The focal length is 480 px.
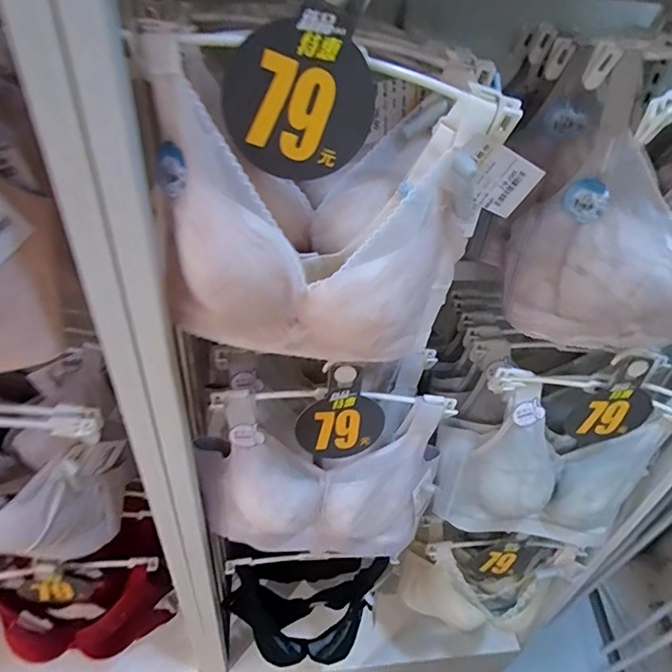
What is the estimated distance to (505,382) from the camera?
540 millimetres

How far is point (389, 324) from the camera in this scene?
364 mm

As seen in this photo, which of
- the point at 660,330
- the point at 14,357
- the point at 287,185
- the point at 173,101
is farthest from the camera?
the point at 660,330

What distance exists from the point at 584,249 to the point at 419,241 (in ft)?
0.62

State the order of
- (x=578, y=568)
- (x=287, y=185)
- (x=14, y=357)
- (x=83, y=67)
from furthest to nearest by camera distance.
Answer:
(x=578, y=568), (x=14, y=357), (x=287, y=185), (x=83, y=67)

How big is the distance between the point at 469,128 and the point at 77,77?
0.817 feet

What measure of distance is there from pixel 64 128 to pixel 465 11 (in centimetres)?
39.5

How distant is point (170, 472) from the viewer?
0.55 metres

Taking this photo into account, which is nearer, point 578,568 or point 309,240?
point 309,240

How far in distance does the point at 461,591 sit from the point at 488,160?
2.324ft

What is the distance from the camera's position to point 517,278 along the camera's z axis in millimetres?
525

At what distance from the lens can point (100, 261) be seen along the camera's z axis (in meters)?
0.36

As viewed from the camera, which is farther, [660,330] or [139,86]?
[660,330]

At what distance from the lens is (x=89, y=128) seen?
0.30 metres

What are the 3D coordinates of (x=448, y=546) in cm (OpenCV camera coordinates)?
(18.0, 33.8, 77.1)

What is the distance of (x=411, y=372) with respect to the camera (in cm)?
60.5

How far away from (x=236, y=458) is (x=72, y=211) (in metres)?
0.34

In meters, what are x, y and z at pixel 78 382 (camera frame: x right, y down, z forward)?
(-0.307, 0.056, 0.574)

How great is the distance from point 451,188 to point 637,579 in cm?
167.6

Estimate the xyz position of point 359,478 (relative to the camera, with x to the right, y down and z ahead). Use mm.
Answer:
(28, 170, 575)

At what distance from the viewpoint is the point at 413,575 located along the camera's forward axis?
860mm

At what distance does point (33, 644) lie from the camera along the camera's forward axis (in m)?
0.73

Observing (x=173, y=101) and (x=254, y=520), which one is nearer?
(x=173, y=101)
